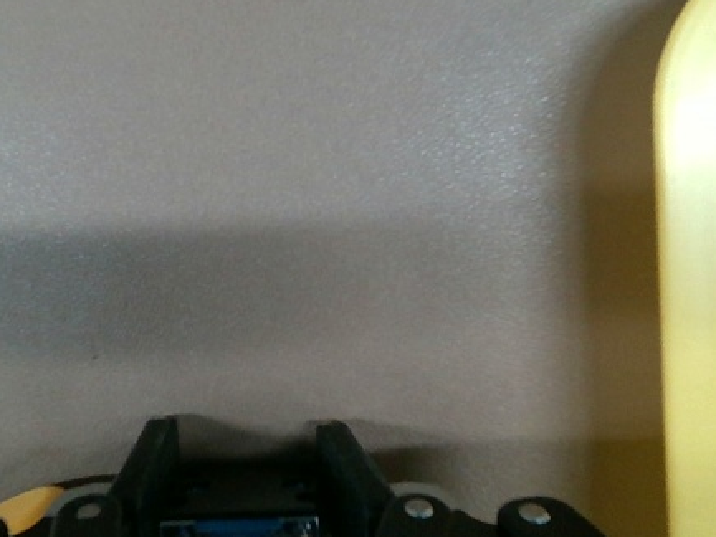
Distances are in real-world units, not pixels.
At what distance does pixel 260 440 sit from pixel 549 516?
0.228 ft

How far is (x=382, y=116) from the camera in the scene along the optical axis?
15.1 centimetres

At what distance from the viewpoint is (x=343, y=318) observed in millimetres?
155

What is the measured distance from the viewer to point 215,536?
0.426 feet

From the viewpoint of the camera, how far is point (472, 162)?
0.151 metres

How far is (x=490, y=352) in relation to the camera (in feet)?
0.508

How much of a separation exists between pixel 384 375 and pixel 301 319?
0.024 metres

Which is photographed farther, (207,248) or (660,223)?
(207,248)

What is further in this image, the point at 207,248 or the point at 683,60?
the point at 207,248

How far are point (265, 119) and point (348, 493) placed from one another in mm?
85

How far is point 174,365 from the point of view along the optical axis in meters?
0.155

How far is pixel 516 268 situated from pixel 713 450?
0.051m

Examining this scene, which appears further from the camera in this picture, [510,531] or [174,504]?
[174,504]

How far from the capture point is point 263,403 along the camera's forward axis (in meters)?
0.156

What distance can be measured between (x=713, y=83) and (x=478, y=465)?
95 mm

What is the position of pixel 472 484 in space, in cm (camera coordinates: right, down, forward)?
(2.6, 5.1, 15.7)

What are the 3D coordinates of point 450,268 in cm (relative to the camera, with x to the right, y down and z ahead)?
(2.1, 0.0, 15.4)

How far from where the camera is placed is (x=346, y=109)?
151mm

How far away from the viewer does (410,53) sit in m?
0.150

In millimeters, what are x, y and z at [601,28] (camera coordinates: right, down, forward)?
(56, -55, 149)
